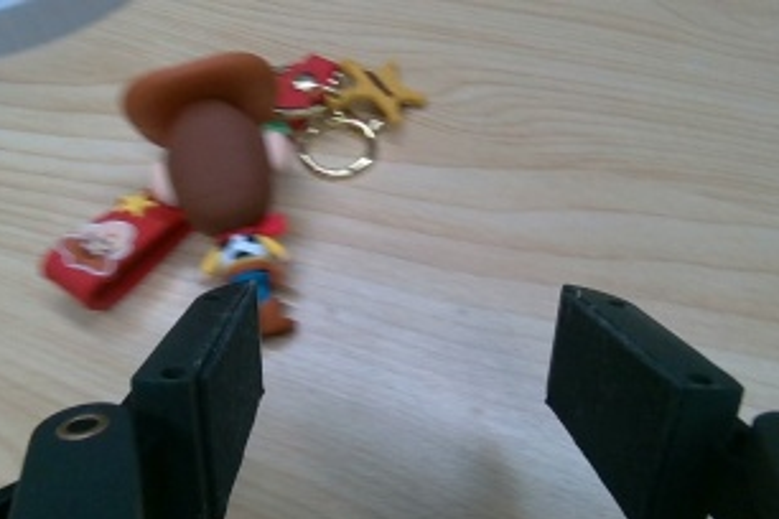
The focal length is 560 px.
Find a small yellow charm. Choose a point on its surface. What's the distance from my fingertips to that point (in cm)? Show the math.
Where the fingertips would meet: pixel (404, 337), depth: about 11.2 cm
Small yellow charm: pixel (375, 87), depth: about 17.1 cm
Forward = object depth - fingertip depth = 17.1 - 11.2 = 5.9 cm
Right of the fingertips: about -0.4 cm
Down from the fingertips: about -7.4 cm
Total distance = sqrt(forward^2 + right^2 + down^2) = sqrt(5.9^2 + (-0.4)^2 + (-7.4)^2) = 9.5 cm
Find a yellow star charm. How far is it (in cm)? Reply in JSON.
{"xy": [133, 202], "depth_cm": 14.7}
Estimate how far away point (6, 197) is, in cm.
16.0
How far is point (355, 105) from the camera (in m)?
0.173
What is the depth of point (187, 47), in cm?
19.4
